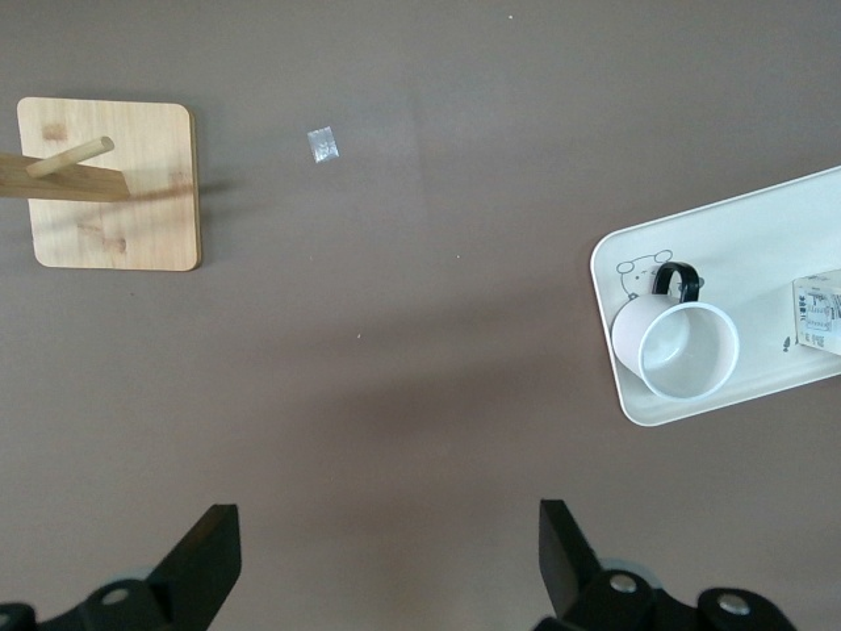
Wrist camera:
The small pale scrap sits 0.417m from the gripper's fingertips.
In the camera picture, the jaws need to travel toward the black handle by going up.
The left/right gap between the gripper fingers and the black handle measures 0.250m right.
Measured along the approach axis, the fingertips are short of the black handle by 0.301m.
